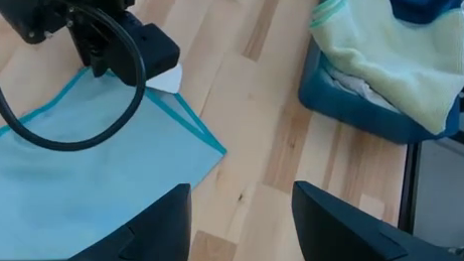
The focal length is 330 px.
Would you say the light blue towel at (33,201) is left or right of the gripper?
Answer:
left
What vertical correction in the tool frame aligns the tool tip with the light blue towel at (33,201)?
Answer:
down by 11.0 cm
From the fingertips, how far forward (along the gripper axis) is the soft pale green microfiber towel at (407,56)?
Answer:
35.4 cm
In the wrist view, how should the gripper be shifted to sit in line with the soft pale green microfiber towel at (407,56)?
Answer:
right by 25.5 cm and up by 1.2 cm
